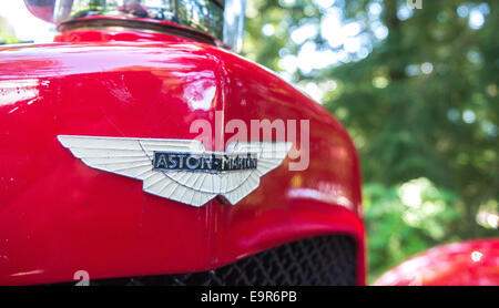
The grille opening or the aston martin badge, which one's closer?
The aston martin badge.
